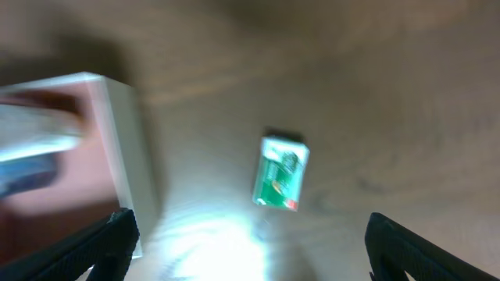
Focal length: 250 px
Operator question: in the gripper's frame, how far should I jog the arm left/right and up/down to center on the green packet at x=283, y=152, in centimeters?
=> 4.5 right / 8.0 down
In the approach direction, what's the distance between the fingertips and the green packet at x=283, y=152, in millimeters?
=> 219
